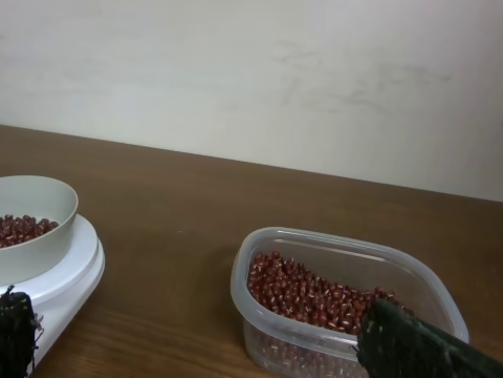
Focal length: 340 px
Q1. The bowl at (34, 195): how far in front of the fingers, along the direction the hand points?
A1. 23.6 centimetres more.

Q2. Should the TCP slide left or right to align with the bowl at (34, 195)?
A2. Left for the bowl at (34, 195).

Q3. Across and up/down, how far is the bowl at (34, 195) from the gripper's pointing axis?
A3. Go 17.2 centimetres to the left and 7.8 centimetres down.

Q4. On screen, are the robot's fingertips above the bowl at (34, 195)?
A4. No.

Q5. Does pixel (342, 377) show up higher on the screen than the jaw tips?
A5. No.

